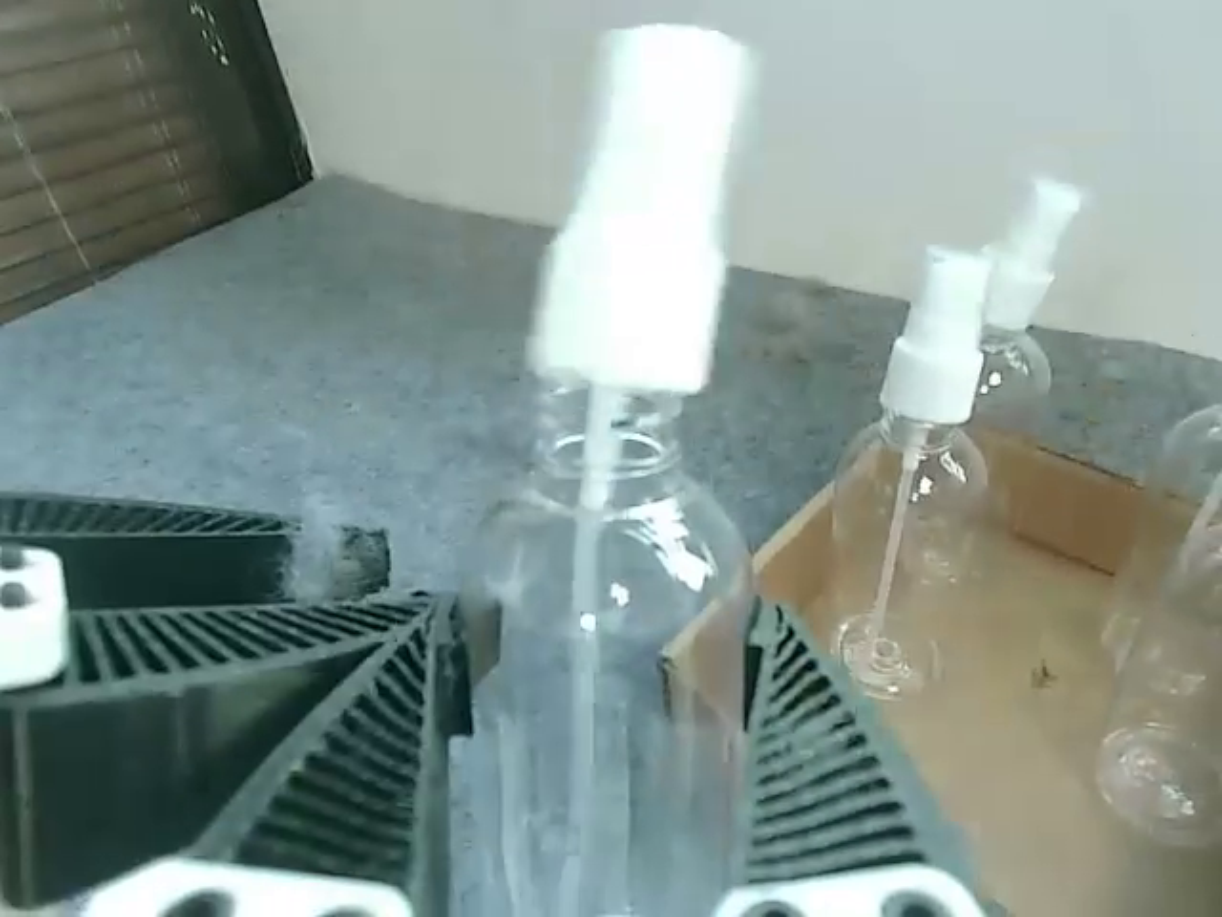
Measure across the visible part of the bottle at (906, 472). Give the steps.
Actual size: about 4.1 cm
Endpoints: (837, 472), (986, 474)
Size in pixels = sqrt((986 - 837)^2 + (474 - 472)^2) = 149 px
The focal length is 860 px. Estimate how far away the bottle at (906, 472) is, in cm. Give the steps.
Distance = focal length * actual size / size in pixels = 860 * 4.1 / 149 = 23.7 cm
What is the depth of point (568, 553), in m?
0.11
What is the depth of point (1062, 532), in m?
0.31
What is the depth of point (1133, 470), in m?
0.35
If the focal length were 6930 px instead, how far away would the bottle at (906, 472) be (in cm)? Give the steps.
Distance = focal length * actual size / size in pixels = 6930 * 4.1 / 149 = 190.7 cm
